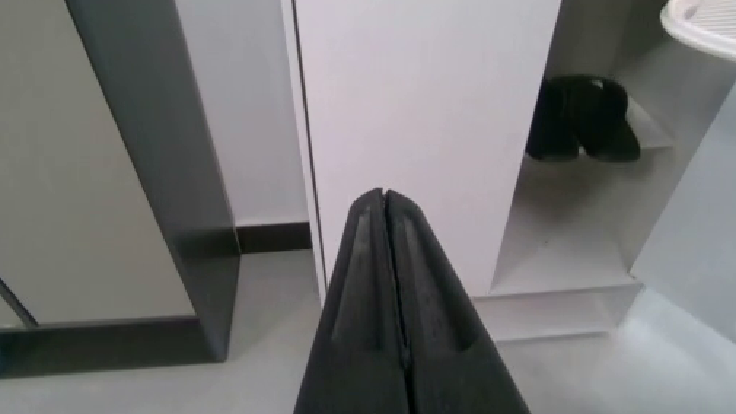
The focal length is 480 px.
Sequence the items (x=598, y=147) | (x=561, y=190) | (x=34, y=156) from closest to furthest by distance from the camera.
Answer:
(x=34, y=156) → (x=598, y=147) → (x=561, y=190)

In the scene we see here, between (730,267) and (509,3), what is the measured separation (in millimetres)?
441

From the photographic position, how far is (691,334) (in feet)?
2.707

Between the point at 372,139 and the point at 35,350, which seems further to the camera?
the point at 35,350

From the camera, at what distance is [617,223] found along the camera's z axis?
78.0 centimetres

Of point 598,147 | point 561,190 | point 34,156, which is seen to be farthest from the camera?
point 561,190

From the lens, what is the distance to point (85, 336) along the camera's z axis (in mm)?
737

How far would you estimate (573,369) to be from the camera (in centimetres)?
78.5

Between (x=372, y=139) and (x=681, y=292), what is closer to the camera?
(x=372, y=139)

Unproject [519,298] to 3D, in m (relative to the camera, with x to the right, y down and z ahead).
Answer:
(0.255, 0.156, 0.827)

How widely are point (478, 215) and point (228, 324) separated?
481mm

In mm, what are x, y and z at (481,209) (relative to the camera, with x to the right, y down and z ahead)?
(140, 4, 611)

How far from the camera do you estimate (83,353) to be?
75.7cm

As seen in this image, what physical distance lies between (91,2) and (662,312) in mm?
948

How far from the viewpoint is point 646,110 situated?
701 mm

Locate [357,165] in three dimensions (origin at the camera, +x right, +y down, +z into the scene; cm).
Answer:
(-1.3, -4.5, 54.3)

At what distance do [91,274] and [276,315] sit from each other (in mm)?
337

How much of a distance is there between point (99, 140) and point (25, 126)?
71 mm

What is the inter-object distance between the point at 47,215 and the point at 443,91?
46.8 cm

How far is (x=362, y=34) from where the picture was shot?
0.447 metres

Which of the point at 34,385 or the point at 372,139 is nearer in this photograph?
the point at 372,139

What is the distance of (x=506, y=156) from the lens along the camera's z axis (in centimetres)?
56.1

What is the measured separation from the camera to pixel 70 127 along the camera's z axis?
0.471m
